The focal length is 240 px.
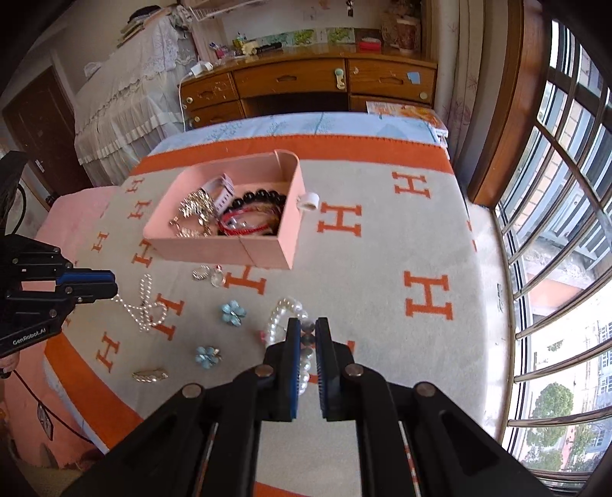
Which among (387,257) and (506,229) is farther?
(506,229)

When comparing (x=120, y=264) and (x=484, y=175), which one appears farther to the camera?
(x=484, y=175)

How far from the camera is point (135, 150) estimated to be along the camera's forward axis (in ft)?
3.610

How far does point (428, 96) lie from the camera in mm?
629

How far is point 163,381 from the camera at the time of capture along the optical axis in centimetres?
17.8

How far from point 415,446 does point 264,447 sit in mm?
153

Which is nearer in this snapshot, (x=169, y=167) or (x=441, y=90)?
(x=169, y=167)

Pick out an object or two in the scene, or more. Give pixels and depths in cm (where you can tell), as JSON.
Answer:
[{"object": "gold clip", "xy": [149, 375], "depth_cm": 18.1}, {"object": "wooden dresser", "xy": [306, 82], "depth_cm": 73.6}, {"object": "white roll", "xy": [309, 201], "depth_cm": 22.7}, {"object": "chunky pearl bracelet", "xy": [279, 314]}, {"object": "barred window", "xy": [554, 229]}, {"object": "thin pearl necklace", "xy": [144, 306]}]

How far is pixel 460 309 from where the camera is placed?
0.178 meters

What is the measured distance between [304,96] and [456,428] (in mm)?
1125

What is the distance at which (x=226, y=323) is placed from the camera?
204 millimetres

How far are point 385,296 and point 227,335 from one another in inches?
5.77

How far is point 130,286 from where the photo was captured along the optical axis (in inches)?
9.64

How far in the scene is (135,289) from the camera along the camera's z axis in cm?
24.2

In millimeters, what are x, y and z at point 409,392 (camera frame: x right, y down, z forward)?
(33, 42, 63)

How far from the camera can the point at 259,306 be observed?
0.209 meters

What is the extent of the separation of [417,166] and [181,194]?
33.1 cm

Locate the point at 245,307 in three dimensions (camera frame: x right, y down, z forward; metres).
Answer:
(-0.057, 0.042, 0.210)
